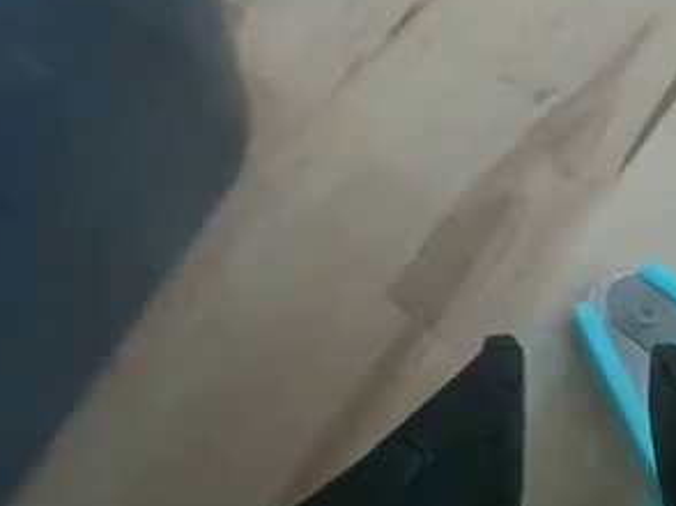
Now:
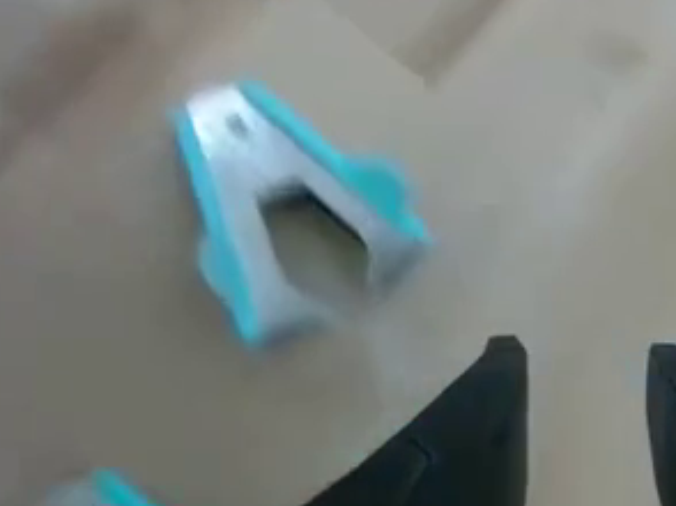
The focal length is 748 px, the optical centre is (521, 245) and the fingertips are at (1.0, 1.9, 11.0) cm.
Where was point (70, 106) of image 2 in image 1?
[459, 298]
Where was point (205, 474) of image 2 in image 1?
out of view
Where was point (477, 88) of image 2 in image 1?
out of view
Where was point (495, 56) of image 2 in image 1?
out of view
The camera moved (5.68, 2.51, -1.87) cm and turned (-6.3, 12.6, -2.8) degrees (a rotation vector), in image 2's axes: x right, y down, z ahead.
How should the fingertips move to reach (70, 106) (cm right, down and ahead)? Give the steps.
Match in image 1: (459, 298)
Lens distortion: small
Corrected for the turn = (459, 298) rotated by (6.3, -12.6, 2.8) degrees = (287, 208)
Disparity in x = 287 - 70 = 217 px
Pixels from centre = 287 - 521 = -234 px
Depth = (focal length × move right - pixels from centre × move ahead) / disparity = (748 × 5.68 - (-234) × (-1.87)) / 217 = (4248.64 - 437.58) / 217 = 3811.06 / 217 = 17.6 cm
Right of the camera ≈ -10.8 cm
Down from the camera ≈ -3.3 cm
From the fingertips = (right, down, depth) - fingertips = (-10.8, -3.3, 17.6) - (1.0, 1.9, 11.0) = (-11.8, -5.2, 6.6) cm
Is that point where the fingertips would close? no
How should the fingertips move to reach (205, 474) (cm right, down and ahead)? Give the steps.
Match in image 1: out of view, so can't triangulate
Depth by eye ≈ 16.9 cm
Right of the camera = (x - centre x) × depth / focal length = (205 - 521) × 16.9 / 748 = -7.1 cm
Down from the camera = (y - centre y) × depth / focal length = (474 - 245) × 16.9 / 748 = 5.2 cm
From the fingertips = (right, down, depth) - fingertips = (-7.1, 5.2, 16.9) - (1.0, 1.9, 11.0) = (-8.1, 3.3, 5.9) cm
Is that point where the fingertips would close? no
